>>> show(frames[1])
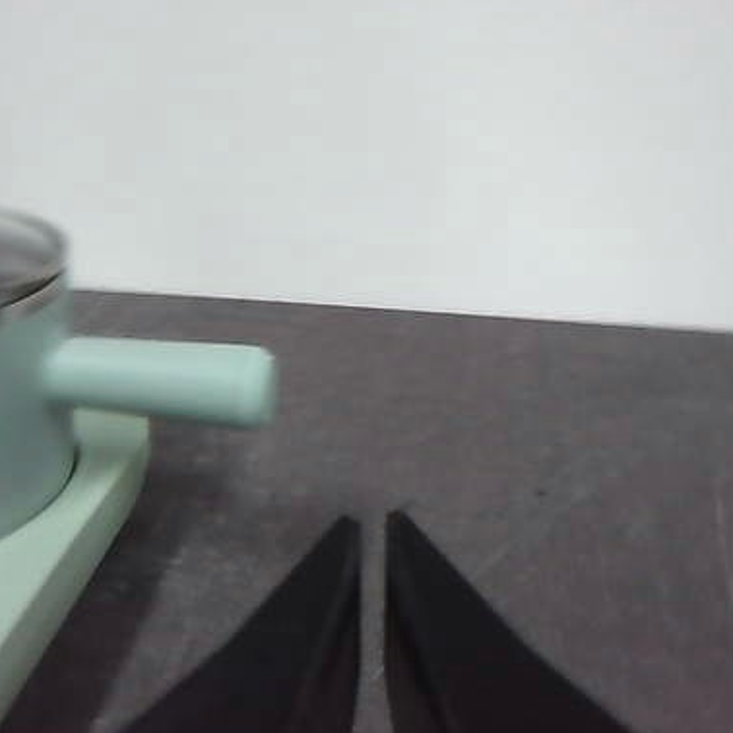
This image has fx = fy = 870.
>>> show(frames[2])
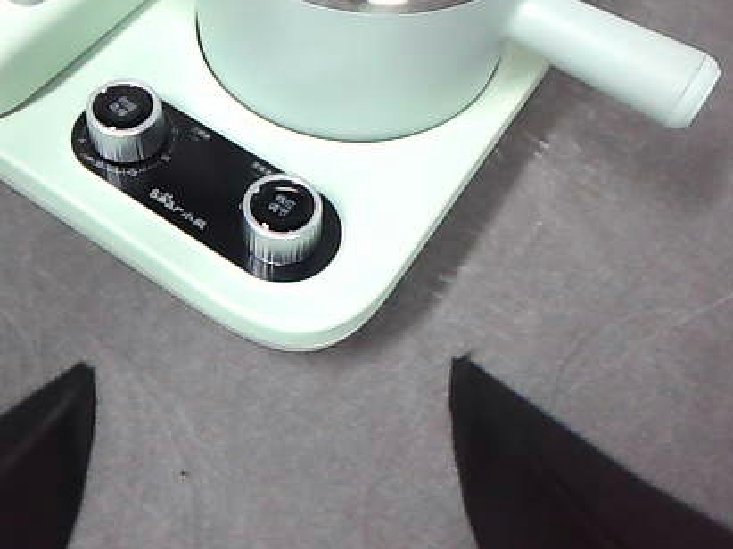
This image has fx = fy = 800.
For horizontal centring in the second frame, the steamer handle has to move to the left.
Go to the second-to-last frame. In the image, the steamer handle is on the left.
